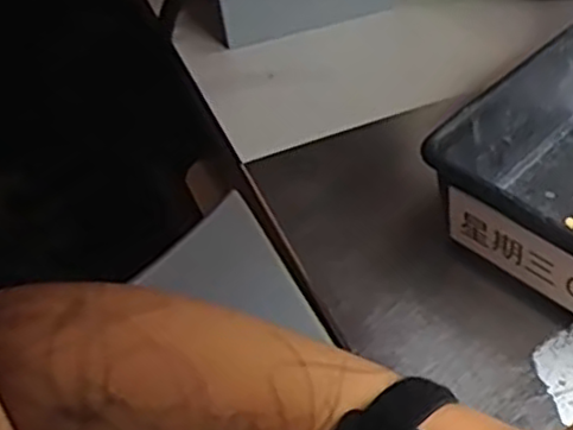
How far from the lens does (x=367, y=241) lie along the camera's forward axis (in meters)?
0.458

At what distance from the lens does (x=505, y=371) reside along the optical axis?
1.251ft

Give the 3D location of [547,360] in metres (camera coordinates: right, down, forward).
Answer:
(0.127, 0.072, 0.381)

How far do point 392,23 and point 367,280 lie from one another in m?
0.244

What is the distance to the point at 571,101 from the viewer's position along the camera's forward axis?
49.3 cm

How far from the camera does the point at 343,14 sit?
0.625 metres

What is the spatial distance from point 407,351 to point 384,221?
0.095m

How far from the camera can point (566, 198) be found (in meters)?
0.455

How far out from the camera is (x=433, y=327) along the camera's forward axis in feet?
1.331

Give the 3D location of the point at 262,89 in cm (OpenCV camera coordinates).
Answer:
(-1.4, -8.8, 58.4)

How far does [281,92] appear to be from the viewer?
586mm

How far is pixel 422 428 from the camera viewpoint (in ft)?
0.971

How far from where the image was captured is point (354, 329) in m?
0.413

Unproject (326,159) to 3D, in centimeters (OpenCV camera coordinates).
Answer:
(2.6, -3.4, 50.7)
